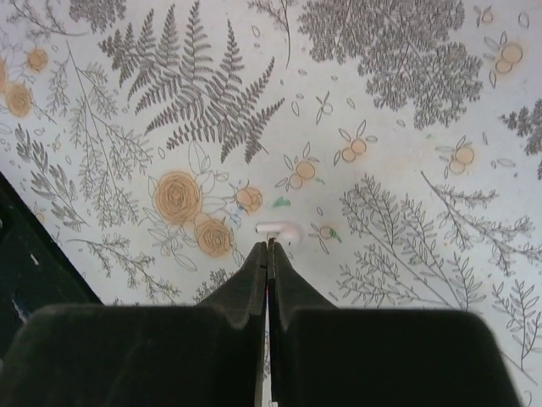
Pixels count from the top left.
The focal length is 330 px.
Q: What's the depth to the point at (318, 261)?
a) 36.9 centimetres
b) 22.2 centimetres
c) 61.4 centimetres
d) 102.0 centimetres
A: b
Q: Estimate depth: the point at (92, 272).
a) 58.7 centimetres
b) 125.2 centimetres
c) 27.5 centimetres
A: c
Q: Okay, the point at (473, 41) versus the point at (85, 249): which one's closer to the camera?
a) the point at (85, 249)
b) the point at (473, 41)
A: b
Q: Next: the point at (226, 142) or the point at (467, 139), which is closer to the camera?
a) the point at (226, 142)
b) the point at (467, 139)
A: b
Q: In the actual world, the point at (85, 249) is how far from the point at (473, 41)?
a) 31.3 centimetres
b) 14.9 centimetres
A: a
